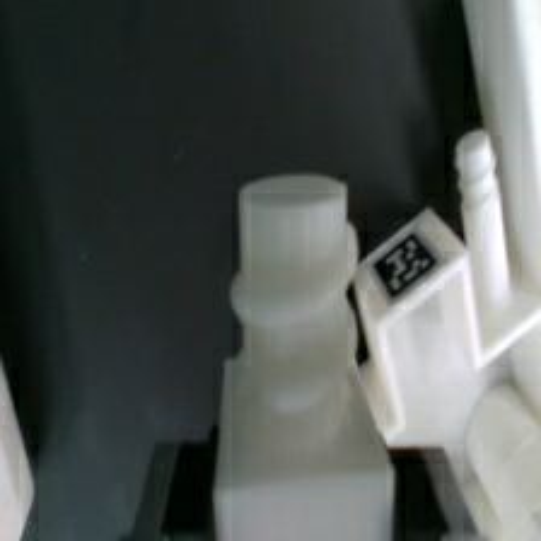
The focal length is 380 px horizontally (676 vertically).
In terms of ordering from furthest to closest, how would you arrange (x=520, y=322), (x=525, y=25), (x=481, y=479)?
(x=481, y=479), (x=520, y=322), (x=525, y=25)

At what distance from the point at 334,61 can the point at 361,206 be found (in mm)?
38

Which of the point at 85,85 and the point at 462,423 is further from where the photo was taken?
the point at 462,423

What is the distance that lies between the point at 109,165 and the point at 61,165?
0.018 m

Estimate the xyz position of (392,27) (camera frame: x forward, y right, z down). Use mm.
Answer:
(155, 48, -54)

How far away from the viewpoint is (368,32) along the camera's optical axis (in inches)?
6.05

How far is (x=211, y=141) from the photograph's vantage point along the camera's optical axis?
6.08 inches

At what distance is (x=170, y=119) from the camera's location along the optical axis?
0.150 metres

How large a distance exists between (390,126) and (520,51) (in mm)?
49

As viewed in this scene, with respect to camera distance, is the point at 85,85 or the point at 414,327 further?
the point at 414,327

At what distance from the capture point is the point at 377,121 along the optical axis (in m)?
0.162

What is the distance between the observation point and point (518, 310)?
0.545 ft

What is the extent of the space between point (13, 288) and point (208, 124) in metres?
0.089

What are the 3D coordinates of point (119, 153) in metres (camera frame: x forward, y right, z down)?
(0.150, -0.061, -0.025)

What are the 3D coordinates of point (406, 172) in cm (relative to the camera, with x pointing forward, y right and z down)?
(16.9, 5.9, -2.3)

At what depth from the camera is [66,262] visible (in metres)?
0.157

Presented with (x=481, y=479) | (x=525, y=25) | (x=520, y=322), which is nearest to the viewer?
(x=525, y=25)

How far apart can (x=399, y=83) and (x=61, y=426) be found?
0.171 meters

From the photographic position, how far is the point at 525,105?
147 mm

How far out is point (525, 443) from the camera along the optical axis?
0.585 feet

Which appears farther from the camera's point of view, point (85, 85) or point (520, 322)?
point (520, 322)

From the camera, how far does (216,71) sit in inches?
5.86

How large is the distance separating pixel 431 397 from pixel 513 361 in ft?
0.141
